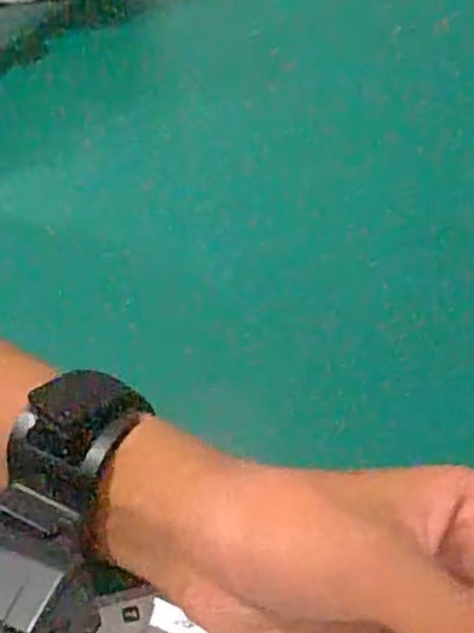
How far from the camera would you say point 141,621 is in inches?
10.34

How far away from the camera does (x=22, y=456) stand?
0.253 m

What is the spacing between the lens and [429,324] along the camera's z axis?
672 millimetres

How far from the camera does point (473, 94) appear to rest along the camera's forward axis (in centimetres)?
61.3

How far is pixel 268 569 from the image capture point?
212 mm

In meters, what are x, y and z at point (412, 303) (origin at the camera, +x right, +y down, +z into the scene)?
(0.149, -0.008, 0.675)

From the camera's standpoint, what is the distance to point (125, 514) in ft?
0.794

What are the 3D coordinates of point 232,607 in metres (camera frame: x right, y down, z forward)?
(-0.001, 0.091, 0.232)

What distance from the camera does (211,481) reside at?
9.14 inches

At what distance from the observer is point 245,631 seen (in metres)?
0.234

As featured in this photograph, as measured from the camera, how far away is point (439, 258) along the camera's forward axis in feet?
2.172

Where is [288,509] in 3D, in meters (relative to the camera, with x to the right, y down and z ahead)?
(0.015, 0.056, 0.217)
